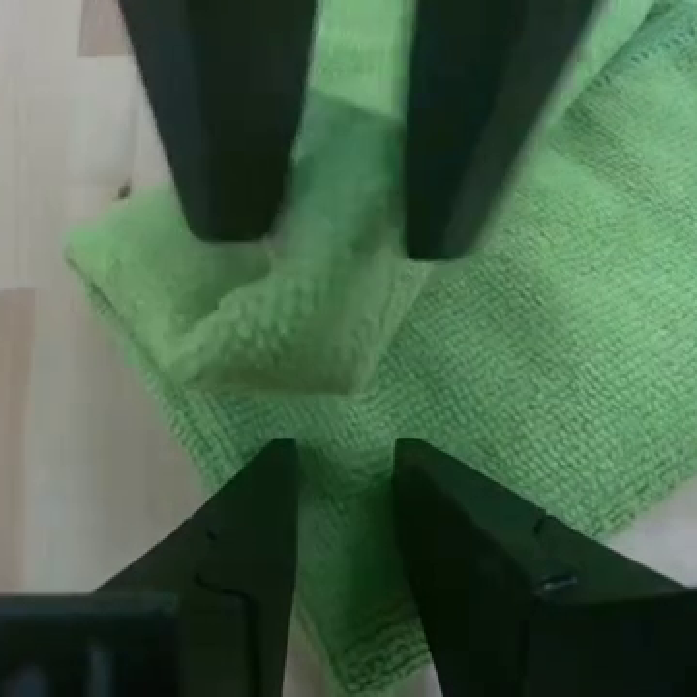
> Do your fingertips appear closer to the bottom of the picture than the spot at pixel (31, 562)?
no
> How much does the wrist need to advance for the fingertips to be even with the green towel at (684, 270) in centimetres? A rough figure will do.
4 cm
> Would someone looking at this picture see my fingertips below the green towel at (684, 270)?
yes
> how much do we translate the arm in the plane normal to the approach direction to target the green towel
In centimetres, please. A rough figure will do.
right 7 cm, then up 3 cm
